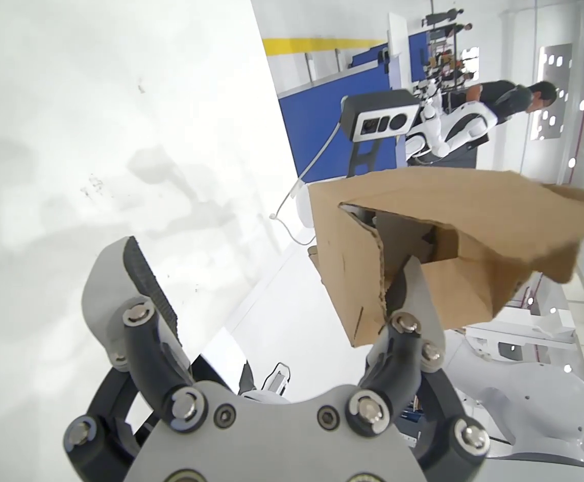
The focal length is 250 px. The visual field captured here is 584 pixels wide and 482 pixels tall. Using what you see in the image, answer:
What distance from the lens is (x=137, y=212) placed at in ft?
0.939

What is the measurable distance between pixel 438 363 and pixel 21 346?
328 millimetres

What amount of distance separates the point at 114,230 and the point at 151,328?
25.2 cm

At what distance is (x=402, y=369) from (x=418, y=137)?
2.453 meters

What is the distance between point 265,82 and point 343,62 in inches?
105.17

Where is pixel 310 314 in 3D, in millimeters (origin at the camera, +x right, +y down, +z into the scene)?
(171, 692, 2307)

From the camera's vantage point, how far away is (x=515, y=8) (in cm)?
472.0

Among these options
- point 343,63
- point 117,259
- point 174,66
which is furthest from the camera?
point 343,63

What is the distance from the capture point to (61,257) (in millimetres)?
221

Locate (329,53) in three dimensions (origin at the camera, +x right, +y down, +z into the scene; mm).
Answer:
(349, -1760, 2291)

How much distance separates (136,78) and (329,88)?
88.0 centimetres

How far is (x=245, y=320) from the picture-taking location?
151.7cm

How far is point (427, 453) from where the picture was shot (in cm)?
6.3

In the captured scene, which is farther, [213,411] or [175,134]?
[175,134]

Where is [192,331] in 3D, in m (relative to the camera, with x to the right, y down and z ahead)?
(-0.154, 0.140, 0.362)

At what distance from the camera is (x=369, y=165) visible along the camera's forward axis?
0.296 m

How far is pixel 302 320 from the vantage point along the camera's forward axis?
7.167 feet

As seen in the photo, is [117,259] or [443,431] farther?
[117,259]

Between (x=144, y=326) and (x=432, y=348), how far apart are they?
0.095 meters

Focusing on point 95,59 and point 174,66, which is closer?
point 95,59

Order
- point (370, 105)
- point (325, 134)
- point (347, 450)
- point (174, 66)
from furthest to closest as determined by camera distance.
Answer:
point (325, 134) > point (174, 66) > point (370, 105) > point (347, 450)

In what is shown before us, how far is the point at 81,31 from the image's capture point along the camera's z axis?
0.728 feet

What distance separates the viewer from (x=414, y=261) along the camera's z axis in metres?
0.116
